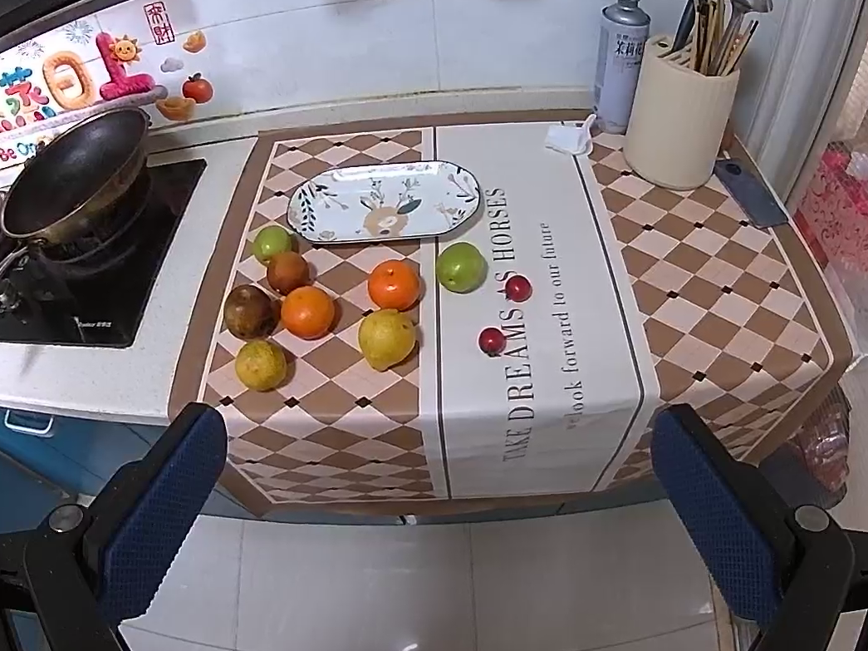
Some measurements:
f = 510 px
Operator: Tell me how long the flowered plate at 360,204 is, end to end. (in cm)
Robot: 28 centimetres
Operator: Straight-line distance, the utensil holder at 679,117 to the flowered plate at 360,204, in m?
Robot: 0.48 metres
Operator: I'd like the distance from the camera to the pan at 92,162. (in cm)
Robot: 77 centimetres
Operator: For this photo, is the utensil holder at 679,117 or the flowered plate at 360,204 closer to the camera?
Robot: the utensil holder
